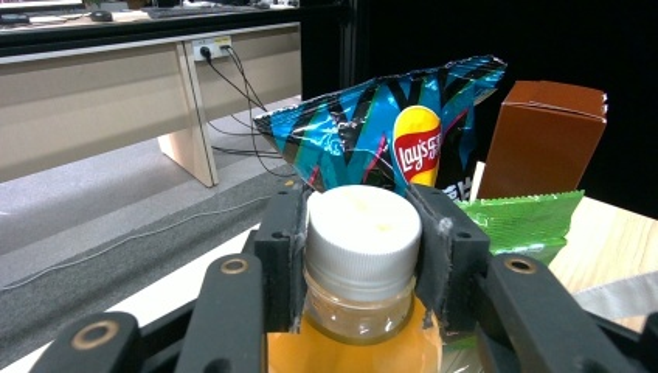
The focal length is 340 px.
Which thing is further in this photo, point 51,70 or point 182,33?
point 51,70

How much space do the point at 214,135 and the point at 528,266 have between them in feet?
7.054

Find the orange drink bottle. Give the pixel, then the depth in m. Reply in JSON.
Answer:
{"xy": [357, 311], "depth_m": 0.073}

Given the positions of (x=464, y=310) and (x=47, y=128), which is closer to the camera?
(x=464, y=310)

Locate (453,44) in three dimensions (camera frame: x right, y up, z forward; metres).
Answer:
(0.404, 0.463, 1.091)

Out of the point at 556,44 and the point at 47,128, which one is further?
the point at 47,128

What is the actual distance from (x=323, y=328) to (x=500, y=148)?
0.560 ft

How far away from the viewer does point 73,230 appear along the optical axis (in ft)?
4.327

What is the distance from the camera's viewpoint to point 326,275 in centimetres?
7.3

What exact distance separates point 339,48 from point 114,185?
4.009 feet

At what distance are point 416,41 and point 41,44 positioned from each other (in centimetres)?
103.0

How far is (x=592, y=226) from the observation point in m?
0.399

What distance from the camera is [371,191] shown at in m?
0.090

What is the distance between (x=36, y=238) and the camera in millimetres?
1281

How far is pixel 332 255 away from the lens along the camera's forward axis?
70 mm

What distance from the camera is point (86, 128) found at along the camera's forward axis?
1.120 m

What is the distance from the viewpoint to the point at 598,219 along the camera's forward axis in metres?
0.409

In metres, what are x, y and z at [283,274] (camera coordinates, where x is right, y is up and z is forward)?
(-0.010, -0.019, 0.073)
